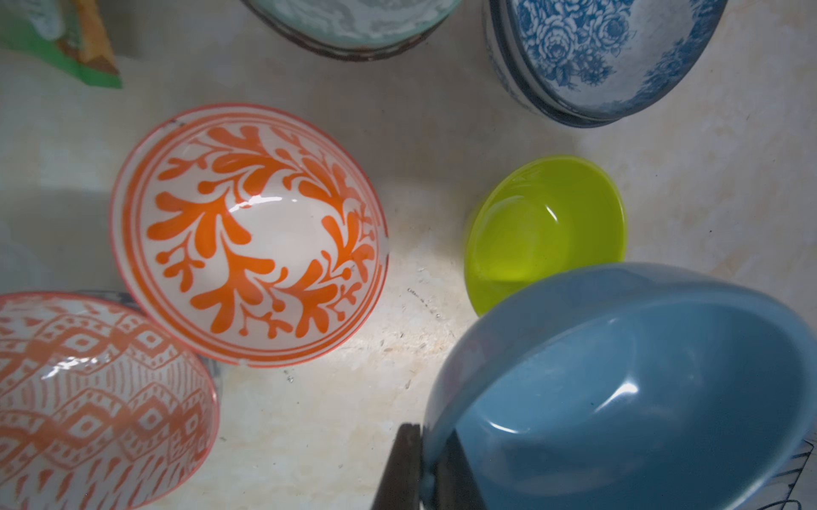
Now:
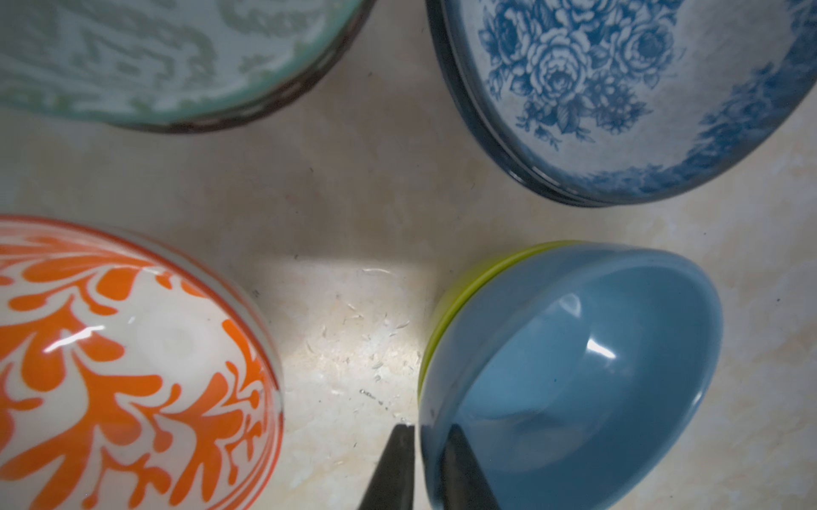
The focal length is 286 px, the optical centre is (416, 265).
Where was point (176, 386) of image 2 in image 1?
[284, 269]
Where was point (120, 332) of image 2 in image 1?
[250, 223]
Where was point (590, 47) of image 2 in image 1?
[576, 29]
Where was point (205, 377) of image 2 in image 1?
[305, 263]
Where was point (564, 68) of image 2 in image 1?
[560, 42]
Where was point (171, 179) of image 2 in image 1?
[287, 113]
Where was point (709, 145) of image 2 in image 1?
[649, 87]
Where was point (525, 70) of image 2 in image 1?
[535, 42]
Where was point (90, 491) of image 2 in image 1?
[241, 326]
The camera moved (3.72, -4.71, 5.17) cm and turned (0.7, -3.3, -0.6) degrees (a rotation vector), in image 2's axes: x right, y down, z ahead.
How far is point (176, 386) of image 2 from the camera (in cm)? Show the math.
Same point in image 1: (284, 269)
Lens distortion: small
Corrected for the turn = (284, 269) rotated by (-0.7, 3.3, 0.6) degrees = (303, 271)
Parallax in x = 303 − 176 = 127 px
Pixels from centre = 303 − 416 = -113 px
Depth = (focal length × move right − pixels from centre × move ahead) / parallax = (286 × 3.72 − (-113) × 5.17) / 127 = (1063.92 − (-584.21)) / 127 = 1648.13 / 127 = 13.0 cm
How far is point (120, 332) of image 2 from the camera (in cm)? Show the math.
Same point in image 1: (250, 223)
Lens distortion: small
Corrected for the turn = (250, 223) rotated by (-0.7, 3.3, 0.6) degrees = (272, 226)
Parallax in x = 272 − 120 = 152 px
Pixels from centre = 272 − 416 = -144 px
Depth = (focal length × move right − pixels from centre × move ahead) / parallax = (286 × 3.72 − (-144) × 5.17) / 152 = (1063.92 − (-744.48)) / 152 = 1808.4 / 152 = 11.9 cm
